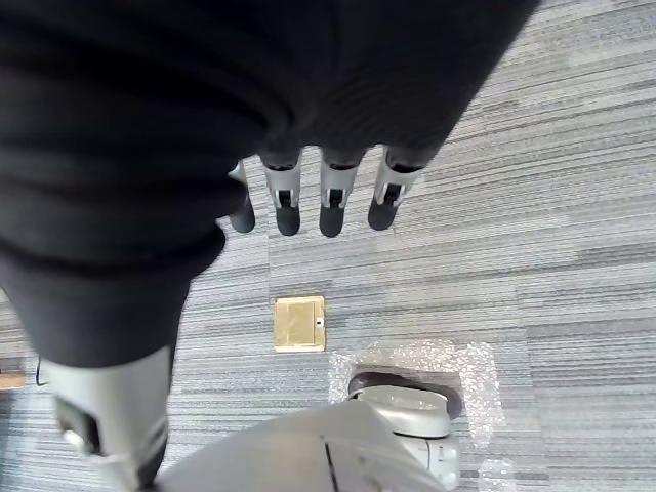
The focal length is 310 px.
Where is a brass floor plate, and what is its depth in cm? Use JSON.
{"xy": [300, 324], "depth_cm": 64.6}
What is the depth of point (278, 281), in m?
0.70
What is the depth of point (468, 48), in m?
0.06
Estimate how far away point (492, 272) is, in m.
0.59
